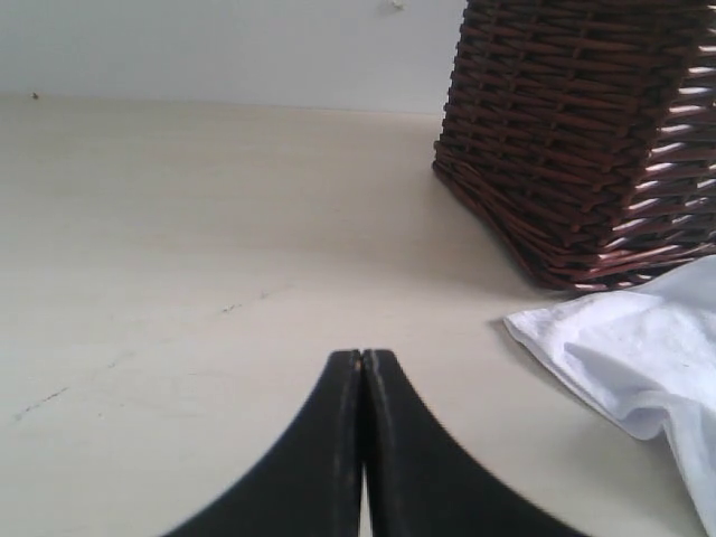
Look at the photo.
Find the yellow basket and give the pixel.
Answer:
not in frame
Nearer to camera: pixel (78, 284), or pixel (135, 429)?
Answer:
pixel (135, 429)
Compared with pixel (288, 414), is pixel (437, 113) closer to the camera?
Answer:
no
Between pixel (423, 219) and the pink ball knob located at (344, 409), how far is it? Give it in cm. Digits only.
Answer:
not in view
